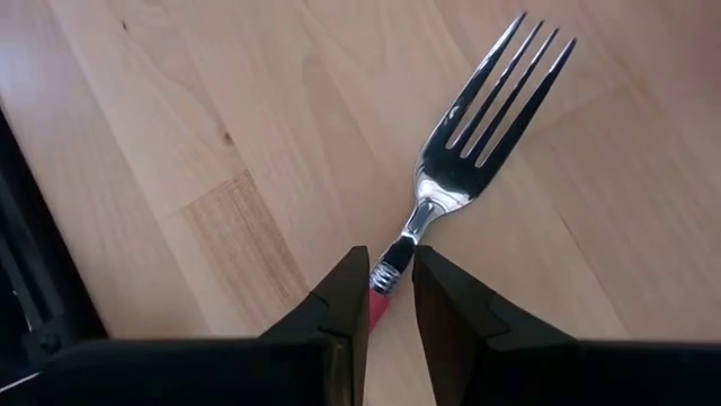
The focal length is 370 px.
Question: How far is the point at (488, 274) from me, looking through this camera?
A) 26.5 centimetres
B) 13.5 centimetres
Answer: B

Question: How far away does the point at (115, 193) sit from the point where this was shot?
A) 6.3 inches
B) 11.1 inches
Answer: A

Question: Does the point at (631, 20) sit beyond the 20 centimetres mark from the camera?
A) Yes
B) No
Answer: B

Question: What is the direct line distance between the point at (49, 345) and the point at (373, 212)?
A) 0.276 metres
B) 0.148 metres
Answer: B

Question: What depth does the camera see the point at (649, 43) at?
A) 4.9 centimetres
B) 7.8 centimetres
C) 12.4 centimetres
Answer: C

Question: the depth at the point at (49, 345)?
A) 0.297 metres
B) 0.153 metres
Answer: B

